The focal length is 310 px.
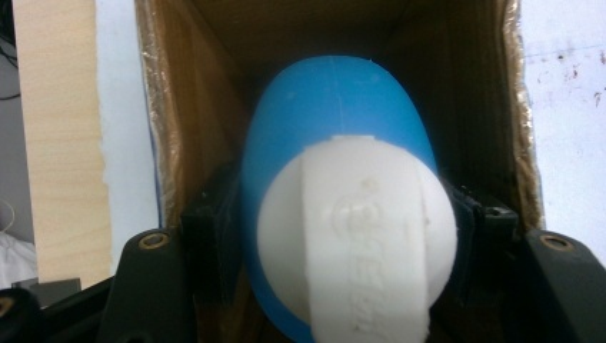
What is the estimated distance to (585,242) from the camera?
0.235 m

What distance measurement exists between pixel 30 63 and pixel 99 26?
0.078m

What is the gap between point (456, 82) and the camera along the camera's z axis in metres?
0.109

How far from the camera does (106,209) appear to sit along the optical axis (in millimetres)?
267

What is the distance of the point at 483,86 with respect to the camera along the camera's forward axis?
94mm

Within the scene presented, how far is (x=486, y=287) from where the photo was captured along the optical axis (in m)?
0.076

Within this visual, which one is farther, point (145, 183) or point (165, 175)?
point (145, 183)

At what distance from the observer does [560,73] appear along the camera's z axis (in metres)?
0.239

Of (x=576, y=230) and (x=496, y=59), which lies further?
(x=576, y=230)

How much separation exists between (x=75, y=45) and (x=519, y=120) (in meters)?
0.338

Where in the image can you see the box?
(199, 86)

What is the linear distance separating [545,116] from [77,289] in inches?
16.27

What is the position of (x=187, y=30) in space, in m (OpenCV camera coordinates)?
(-0.040, -0.049, 0.107)

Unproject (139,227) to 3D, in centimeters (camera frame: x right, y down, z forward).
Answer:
(-13.6, 4.6, 25.5)

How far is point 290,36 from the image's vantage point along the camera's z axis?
0.146 meters

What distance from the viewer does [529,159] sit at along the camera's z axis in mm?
83

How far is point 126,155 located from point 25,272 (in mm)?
980
